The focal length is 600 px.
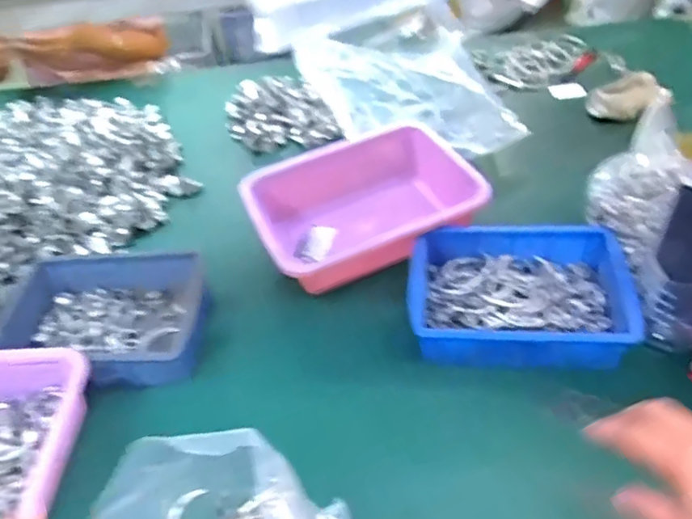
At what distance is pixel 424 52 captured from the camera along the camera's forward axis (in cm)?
105.6

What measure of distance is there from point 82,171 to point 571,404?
2.512ft

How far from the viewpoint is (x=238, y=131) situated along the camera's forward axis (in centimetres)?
105.1

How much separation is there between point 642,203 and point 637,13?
165.3cm

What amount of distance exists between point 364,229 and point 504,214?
24.6cm

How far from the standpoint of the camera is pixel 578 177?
2.974ft

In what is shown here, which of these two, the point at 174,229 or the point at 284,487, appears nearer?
the point at 284,487

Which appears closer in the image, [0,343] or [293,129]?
[0,343]

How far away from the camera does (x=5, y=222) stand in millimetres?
882

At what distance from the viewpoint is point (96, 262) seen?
2.731 ft

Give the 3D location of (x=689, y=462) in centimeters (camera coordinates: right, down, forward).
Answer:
(21.5, 12.7, 37.4)

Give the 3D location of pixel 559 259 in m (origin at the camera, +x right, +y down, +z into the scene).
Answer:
(0.266, 0.001, 0.744)

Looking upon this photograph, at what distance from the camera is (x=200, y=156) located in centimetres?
103.0

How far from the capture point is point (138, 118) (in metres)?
1.09

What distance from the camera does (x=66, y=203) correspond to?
0.90 m

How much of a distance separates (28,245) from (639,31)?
1274 millimetres

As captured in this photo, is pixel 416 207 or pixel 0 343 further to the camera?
pixel 416 207

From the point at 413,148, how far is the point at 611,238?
32.3 cm

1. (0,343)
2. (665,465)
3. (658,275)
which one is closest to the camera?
(665,465)

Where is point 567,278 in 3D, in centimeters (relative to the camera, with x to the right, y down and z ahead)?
(27.8, 2.4, 74.6)

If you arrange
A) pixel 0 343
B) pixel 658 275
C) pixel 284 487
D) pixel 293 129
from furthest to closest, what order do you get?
pixel 293 129, pixel 0 343, pixel 658 275, pixel 284 487

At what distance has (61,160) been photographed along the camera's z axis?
0.94 metres

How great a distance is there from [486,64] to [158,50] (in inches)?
27.52
